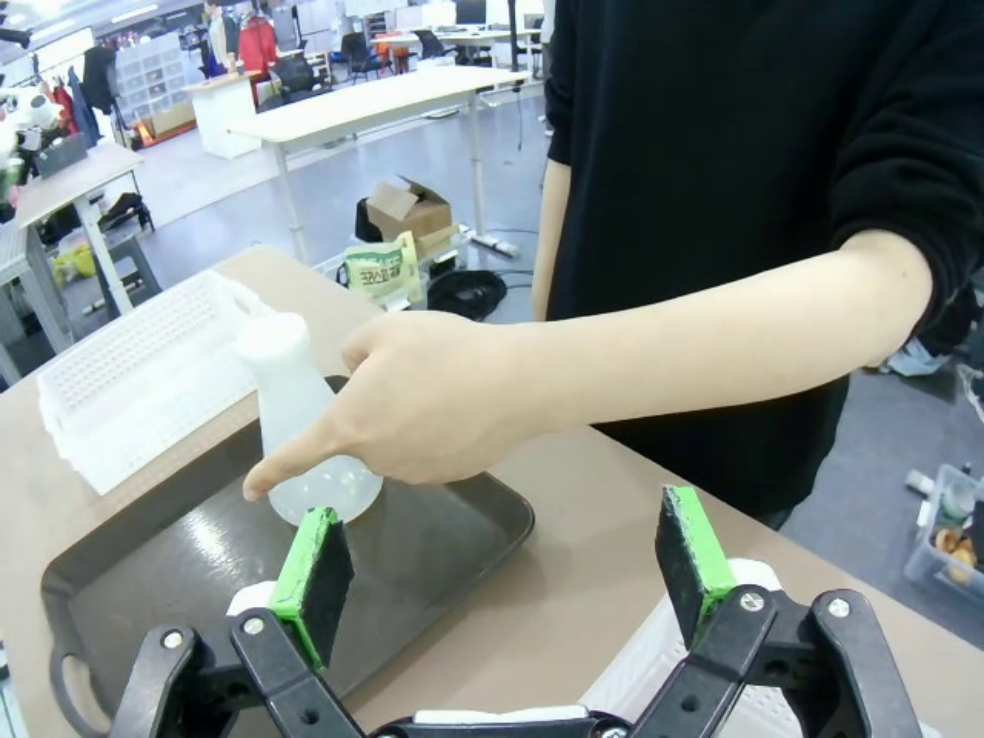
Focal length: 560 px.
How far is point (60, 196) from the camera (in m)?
1.547
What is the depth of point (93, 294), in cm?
274.9
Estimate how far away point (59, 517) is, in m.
0.458
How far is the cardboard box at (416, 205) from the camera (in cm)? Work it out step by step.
Physical size ~ 32.4 cm
Edge pixels: (370, 218), (443, 199)
Size in pixels = sqrt((443 - 370)**2 + (218 - 199)**2) = 75 px
Distance from the camera = focal length * physical size / size in pixels = 560 * 32.4 / 75 = 241.9 cm
